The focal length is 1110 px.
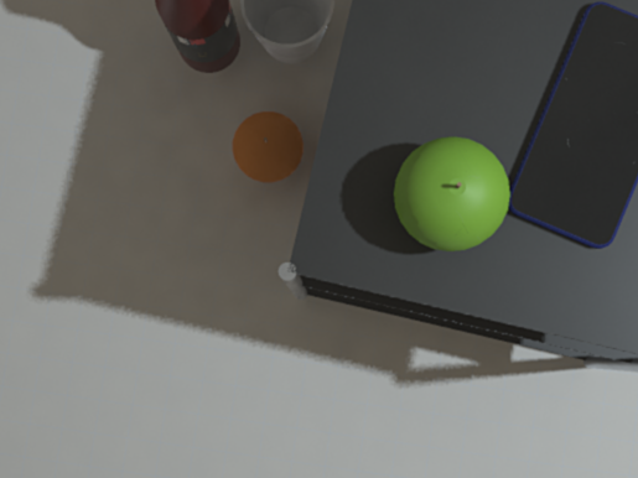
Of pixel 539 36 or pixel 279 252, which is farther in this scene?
pixel 279 252

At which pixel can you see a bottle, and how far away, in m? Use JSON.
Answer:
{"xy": [197, 13], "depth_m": 0.895}

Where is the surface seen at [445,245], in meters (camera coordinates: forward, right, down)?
(0.675, 0.077, 0.004)

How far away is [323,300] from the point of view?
1032mm

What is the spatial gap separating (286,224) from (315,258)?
0.32 metres

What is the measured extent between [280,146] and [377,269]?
0.30 m

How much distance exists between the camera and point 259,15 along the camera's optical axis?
1.02 metres

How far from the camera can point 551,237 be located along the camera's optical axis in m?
0.72

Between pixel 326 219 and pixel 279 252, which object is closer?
pixel 326 219

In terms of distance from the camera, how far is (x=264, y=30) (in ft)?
3.45

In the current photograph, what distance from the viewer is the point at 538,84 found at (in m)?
0.73

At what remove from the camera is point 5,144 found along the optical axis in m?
1.05

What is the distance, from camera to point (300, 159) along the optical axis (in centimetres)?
101.0

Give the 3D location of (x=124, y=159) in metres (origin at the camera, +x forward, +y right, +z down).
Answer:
(1.047, -0.184, -0.076)

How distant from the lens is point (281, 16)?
105.4 centimetres

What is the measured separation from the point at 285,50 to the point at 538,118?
30.9 cm

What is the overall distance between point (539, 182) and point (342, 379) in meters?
0.37

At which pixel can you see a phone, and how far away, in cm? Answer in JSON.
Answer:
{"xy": [598, 125], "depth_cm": 71.6}
